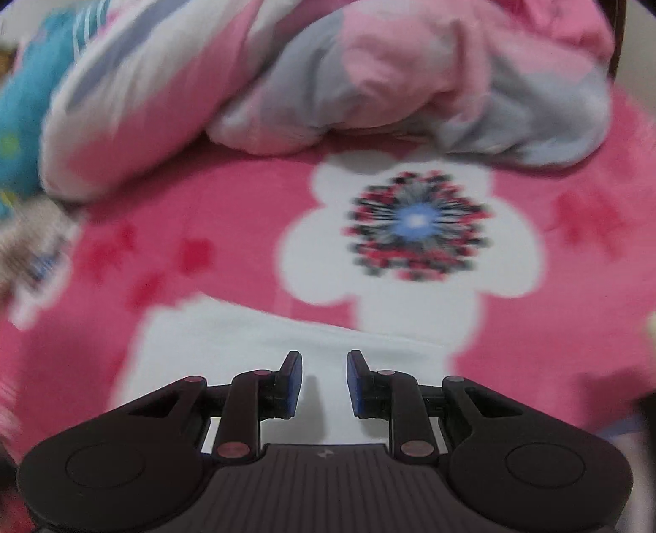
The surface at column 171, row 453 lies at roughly 5.0 cm from the camera.
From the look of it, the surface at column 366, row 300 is 24.7 cm from the camera.
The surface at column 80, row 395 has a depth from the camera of 24.0 cm.
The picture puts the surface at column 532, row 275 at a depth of 22.7 cm.
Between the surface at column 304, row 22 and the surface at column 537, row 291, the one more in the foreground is the surface at column 537, row 291.
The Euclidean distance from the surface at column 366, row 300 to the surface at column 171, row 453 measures 20.6 cm.
